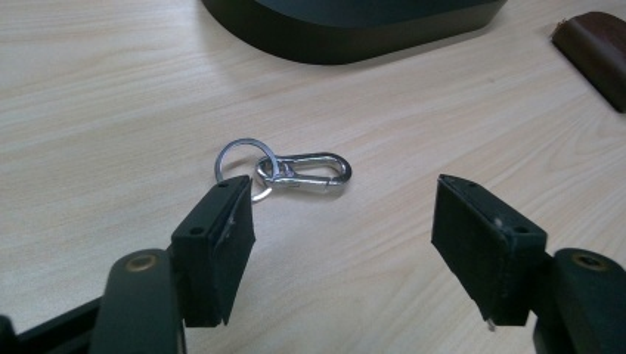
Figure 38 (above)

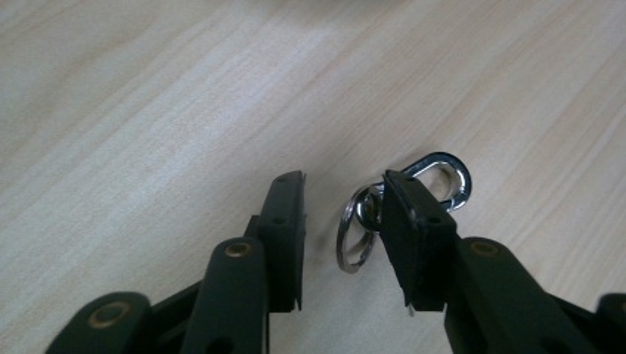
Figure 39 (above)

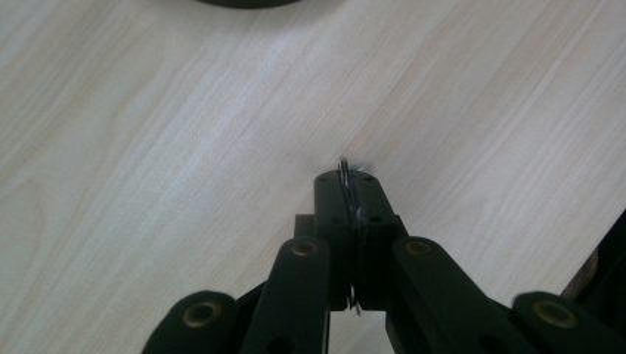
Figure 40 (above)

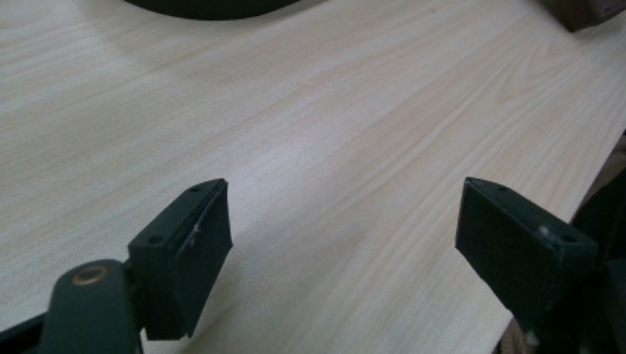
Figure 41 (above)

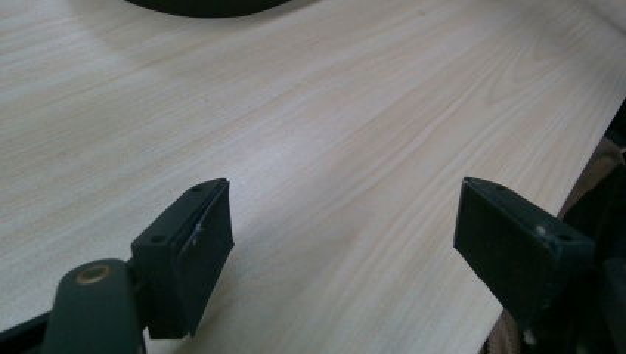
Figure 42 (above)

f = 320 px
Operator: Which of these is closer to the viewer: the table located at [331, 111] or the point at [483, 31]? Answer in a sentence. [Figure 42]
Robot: The table located at [331, 111] is closer to the camera.
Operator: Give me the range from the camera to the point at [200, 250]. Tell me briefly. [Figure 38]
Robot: Maybe 68 mm.
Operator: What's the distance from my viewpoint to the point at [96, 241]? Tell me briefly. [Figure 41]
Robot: Maybe 115 mm.
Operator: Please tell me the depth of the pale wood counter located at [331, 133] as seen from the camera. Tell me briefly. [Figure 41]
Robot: Roughly 159 mm from the viewpoint.
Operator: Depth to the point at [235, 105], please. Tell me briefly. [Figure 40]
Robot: About 156 mm.
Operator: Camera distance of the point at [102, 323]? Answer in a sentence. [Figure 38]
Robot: I'd estimate 52 mm.
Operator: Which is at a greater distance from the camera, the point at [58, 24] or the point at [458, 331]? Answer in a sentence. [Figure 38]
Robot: The point at [58, 24] is the farther one.
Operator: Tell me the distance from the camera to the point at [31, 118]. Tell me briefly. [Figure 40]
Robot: Roughly 149 mm.
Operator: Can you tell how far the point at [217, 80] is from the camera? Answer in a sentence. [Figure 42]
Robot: The camera is 156 mm from the point at [217, 80].
